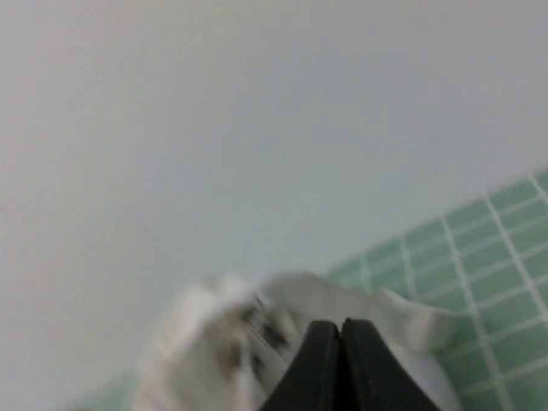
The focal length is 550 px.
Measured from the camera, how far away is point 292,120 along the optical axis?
19.29 inches

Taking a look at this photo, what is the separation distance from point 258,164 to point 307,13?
0.139m

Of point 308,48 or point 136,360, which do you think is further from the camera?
point 136,360

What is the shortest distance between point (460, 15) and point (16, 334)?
54.1 cm

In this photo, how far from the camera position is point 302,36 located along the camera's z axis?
454 millimetres

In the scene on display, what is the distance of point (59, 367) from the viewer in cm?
63.1

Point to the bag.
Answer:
(225,337)

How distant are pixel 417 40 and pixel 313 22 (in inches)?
3.49

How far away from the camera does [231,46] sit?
18.10 inches

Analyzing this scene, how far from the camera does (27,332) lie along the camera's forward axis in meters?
0.608

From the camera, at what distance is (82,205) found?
0.534 meters

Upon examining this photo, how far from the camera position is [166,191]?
1.721 feet

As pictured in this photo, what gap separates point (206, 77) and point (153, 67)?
1.71 inches

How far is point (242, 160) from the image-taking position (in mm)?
508

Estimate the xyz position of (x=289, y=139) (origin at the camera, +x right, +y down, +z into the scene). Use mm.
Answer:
(14, -59, 499)

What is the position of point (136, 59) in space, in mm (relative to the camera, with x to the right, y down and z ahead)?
(-112, -120, 468)

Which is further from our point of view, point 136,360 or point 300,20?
point 136,360
